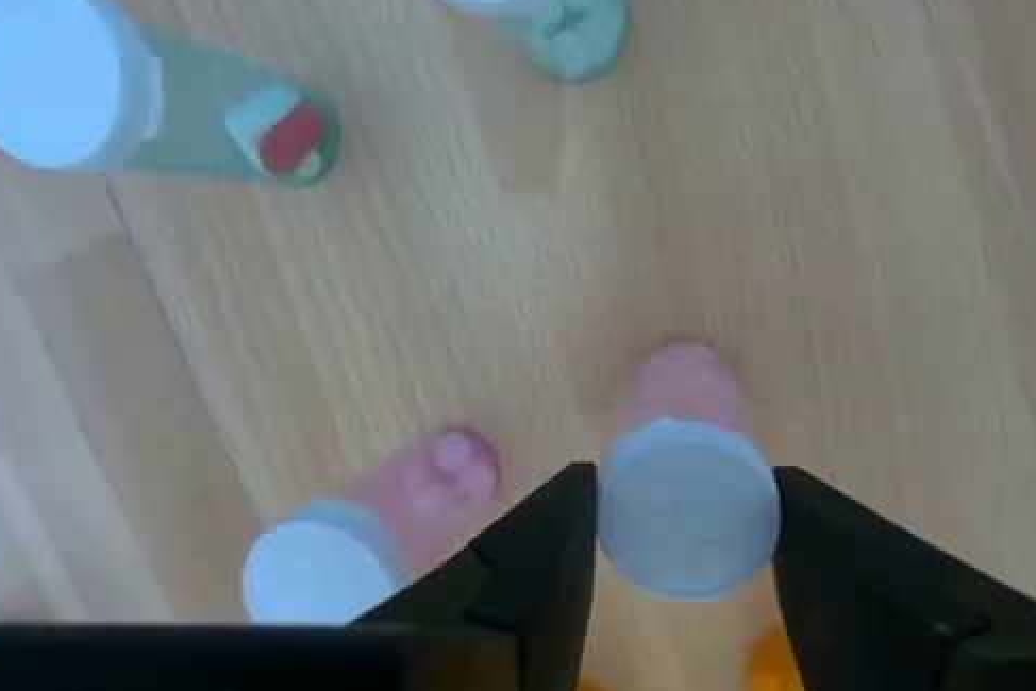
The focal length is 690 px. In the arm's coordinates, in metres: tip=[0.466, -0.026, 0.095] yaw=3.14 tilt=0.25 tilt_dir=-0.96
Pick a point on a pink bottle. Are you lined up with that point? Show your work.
Pink bottle: at (679, 507)
Where the gripper would land: (686, 498)
Error right in the picture ≈ -0.001 m
Error up in the picture ≈ 0.003 m
Picture right, in the arm's axes = (cos(yaw), sin(yaw)) = (cos(3.14), sin(3.14)) = (-1.000, 0.002)
Picture up, in the arm's axes = (-sin(yaw), cos(yaw)) = (-0.002, -1.000)
Move = error right × picture right + error up × picture up = -0.001 × (-1.000, 0.002) + 0.003 × (-0.002, -1.000) = (0.001, -0.003) m
Target = tip + move = (0.466, -0.026) + (0.001, -0.003) = (0.467, -0.029) m
Distance to move = √(0.001² + (-0.003)²) = 0.003 m
Lined up (within 0.02 m)? 0.003 < 0.02, so yes
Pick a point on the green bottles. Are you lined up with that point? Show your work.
Green bottles: at (139, 107)
Where the gripper would land: (686, 498)
Error right in the picture ≈ -0.085 m
Error up in the picture ≈ 0.062 m
Picture right, in the arm's axes = (cos(yaw), sin(yaw)) = (cos(3.14), sin(3.14)) = (-1.000, 0.002)
Picture up, in the arm's axes = (-sin(yaw), cos(yaw)) = (-0.002, -1.000)
Move = error right × picture right + error up × picture up = -0.085 × (-1.000, 0.002) + 0.062 × (-0.002, -1.000) = (0.085, -0.062) m
Target = tip + move = (0.466, -0.026) + (0.085, -0.062) = (0.551, -0.088) m
Distance to move = √(0.085² + (-0.062)²) = 0.105 m
Lined up (within 0.02 m)? 0.105 ≥ 0.02, so no
